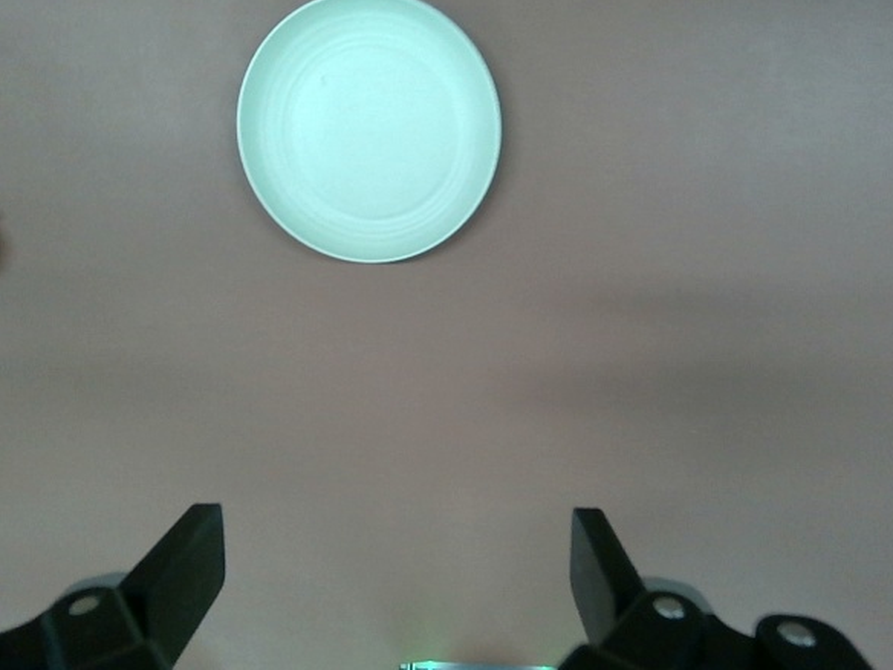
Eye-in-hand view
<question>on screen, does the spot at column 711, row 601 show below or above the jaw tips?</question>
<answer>below</answer>
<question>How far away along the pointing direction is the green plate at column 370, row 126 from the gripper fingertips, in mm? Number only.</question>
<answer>385</answer>
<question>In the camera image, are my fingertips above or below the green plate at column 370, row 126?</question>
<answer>below</answer>
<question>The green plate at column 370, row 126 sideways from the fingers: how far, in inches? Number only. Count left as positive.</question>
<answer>+2.0</answer>
